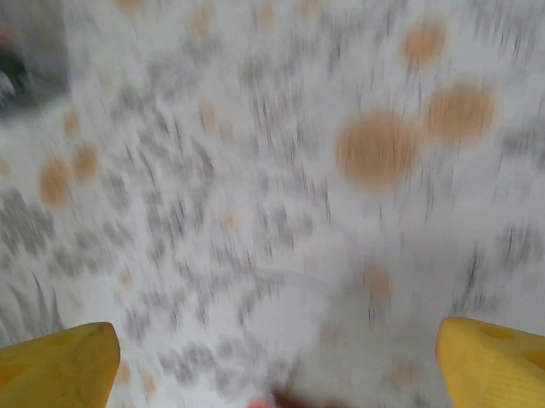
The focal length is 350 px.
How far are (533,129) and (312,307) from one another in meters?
0.134

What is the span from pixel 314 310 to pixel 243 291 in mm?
45

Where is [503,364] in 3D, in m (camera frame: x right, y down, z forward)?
(0.046, 0.032, 0.068)

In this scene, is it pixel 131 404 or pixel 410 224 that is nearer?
pixel 410 224

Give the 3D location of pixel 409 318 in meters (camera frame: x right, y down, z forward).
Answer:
(0.067, 0.056, 0.170)

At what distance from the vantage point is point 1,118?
1.021 feet

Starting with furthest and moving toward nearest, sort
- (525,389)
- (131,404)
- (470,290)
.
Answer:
(131,404), (470,290), (525,389)

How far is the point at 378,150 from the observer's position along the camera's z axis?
177 millimetres

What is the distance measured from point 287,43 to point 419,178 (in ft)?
0.346

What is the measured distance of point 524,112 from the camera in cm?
15.0

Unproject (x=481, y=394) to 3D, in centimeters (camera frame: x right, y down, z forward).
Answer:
(4.6, 4.2, 7.6)

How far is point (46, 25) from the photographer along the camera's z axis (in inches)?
11.47

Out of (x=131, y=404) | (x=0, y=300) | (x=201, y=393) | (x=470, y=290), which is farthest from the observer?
(x=0, y=300)

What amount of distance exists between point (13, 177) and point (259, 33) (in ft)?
0.867

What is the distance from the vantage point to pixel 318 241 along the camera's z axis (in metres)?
0.191

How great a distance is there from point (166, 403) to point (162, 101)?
0.679 ft

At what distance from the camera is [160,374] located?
0.240 metres

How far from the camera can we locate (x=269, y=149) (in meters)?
0.204

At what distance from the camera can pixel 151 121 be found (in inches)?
9.60

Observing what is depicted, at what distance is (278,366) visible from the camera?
201mm

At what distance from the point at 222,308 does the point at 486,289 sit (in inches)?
5.67

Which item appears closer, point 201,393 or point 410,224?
point 410,224

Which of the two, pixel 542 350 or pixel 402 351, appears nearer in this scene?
pixel 542 350
